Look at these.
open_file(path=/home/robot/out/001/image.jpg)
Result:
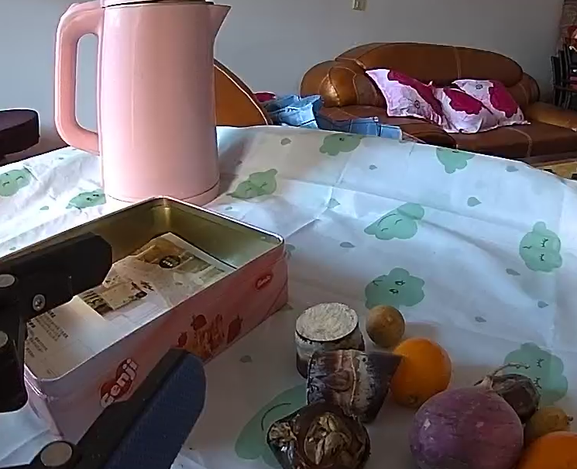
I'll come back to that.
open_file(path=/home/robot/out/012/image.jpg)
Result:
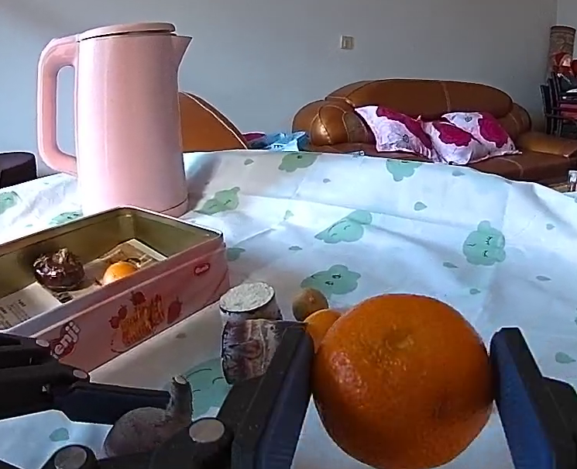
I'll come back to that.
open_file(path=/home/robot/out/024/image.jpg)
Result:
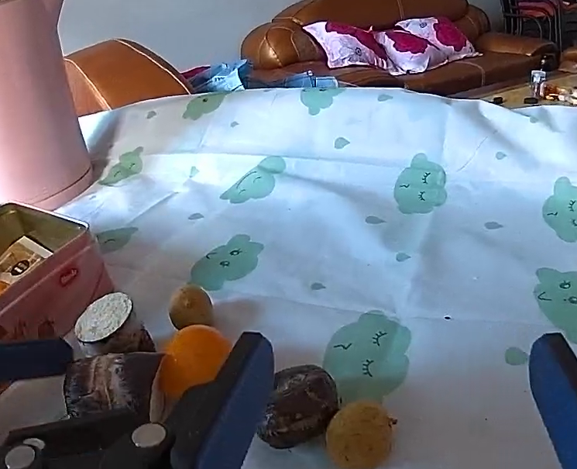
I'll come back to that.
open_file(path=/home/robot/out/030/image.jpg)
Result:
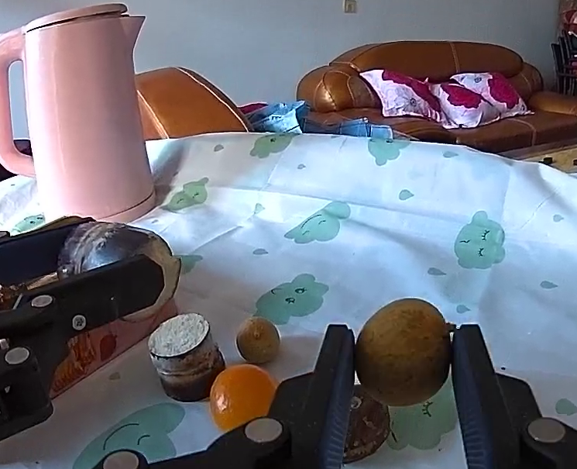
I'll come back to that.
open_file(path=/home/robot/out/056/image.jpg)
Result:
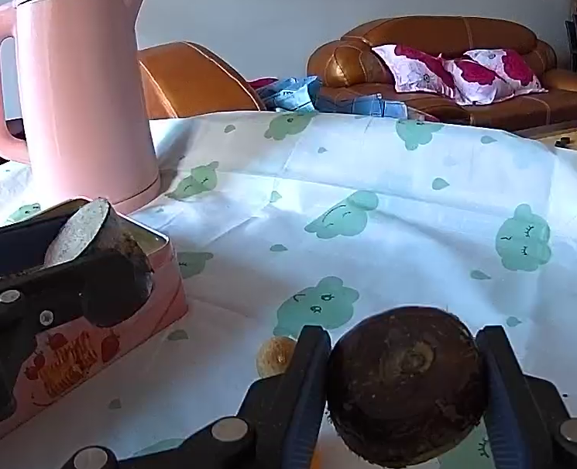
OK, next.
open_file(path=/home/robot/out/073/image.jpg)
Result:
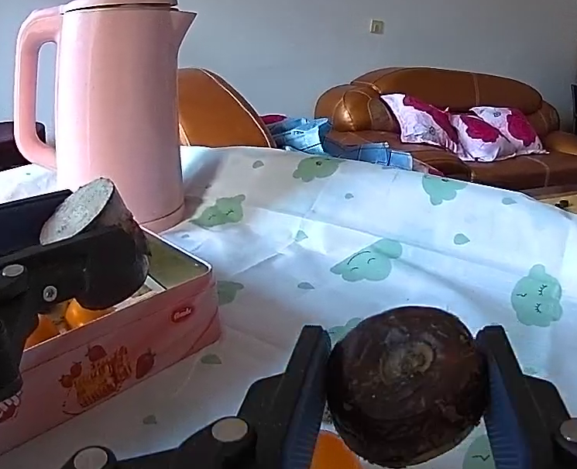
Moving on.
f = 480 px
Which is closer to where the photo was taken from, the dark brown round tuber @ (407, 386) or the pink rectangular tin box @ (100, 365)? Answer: The dark brown round tuber.
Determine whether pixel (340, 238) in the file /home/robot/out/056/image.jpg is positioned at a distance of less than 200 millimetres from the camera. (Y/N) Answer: N.
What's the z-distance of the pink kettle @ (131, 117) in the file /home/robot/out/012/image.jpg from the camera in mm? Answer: 509 millimetres.
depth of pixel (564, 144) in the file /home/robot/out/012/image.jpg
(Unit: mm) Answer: 3144 millimetres.
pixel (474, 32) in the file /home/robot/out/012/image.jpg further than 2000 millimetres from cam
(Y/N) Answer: Y.
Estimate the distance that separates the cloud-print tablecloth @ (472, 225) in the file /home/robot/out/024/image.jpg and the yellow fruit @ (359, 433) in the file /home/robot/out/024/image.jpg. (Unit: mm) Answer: 204 millimetres.
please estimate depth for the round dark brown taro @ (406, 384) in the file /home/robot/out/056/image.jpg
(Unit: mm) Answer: 98 millimetres.
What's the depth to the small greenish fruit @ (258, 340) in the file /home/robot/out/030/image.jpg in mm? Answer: 267 millimetres.
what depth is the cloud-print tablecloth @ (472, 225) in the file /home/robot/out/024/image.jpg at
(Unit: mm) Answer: 320 millimetres.
